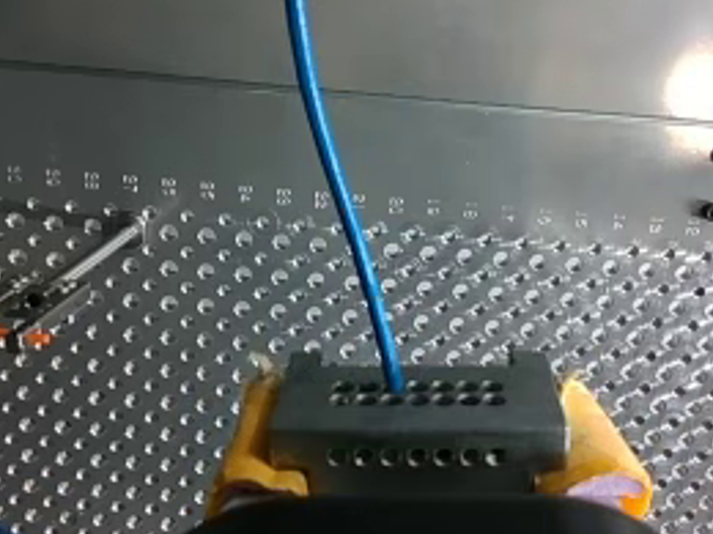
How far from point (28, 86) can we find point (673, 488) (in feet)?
1.380

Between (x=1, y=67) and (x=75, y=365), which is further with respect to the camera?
(x=75, y=365)

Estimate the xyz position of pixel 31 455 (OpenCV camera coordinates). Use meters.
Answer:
(-0.190, 0.111, 0.495)

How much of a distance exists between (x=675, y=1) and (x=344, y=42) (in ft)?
0.541

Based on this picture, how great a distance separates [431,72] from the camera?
0.420 meters

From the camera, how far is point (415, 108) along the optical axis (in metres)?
0.425

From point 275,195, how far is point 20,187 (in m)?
0.133

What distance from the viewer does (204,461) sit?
1.607 ft

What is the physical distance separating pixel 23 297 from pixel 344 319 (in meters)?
0.177

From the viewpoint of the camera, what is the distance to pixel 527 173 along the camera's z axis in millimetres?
432

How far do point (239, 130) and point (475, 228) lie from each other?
13.4cm

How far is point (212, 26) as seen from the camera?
42.0 cm

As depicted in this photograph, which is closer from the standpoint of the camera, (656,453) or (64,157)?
(64,157)

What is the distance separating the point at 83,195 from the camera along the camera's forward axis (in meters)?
0.447

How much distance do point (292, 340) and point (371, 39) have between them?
16.8 cm

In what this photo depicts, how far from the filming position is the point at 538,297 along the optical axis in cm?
45.3

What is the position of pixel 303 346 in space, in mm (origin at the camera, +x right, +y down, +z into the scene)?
(-30, 45, 465)

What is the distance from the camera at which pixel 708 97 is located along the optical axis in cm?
41.7

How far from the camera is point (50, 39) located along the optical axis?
425 mm

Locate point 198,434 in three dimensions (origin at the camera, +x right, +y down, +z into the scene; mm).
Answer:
(-92, 98, 484)
